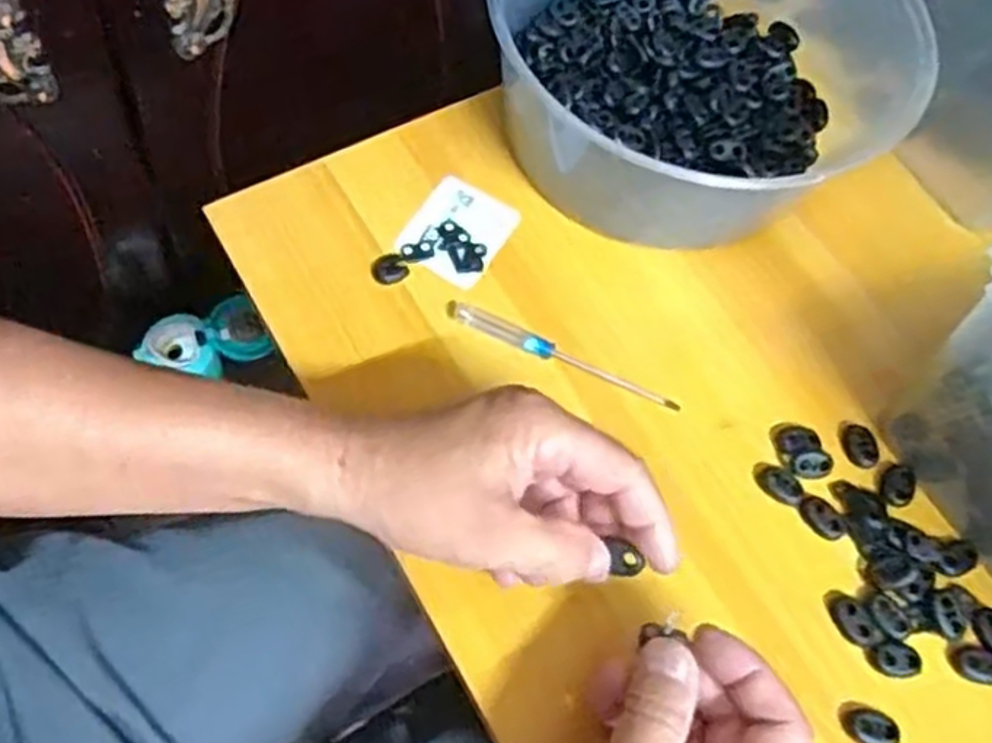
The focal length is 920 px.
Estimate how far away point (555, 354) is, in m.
0.468
